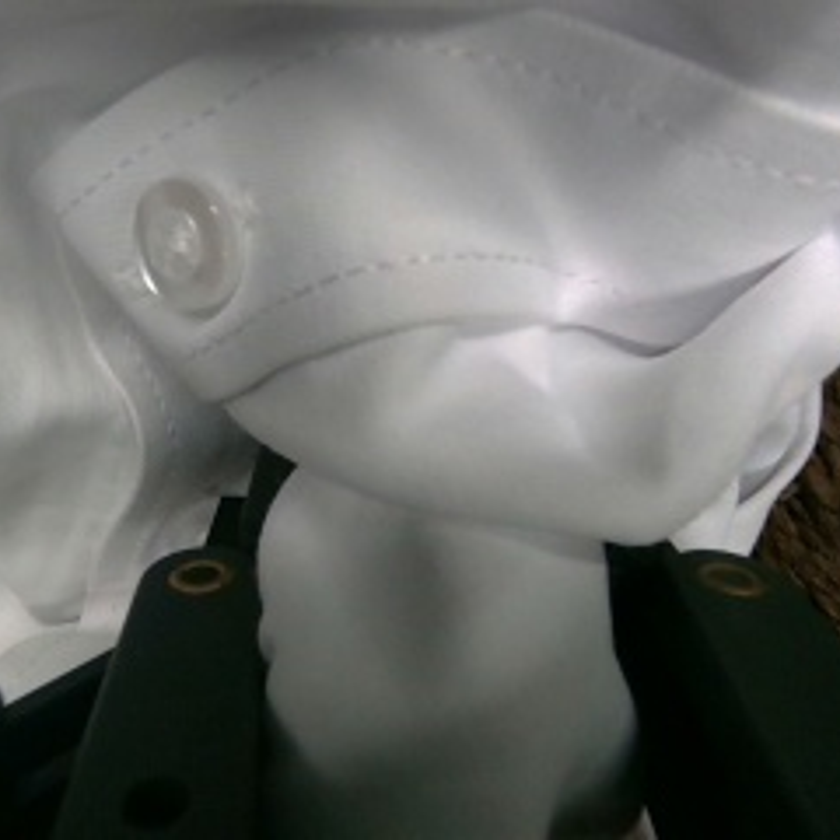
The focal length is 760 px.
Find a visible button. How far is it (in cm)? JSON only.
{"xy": [183, 225], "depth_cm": 7.2}
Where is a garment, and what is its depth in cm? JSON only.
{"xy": [484, 250], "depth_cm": 7.1}
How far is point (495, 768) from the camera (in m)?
0.06
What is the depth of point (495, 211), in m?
0.07
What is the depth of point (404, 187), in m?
0.07
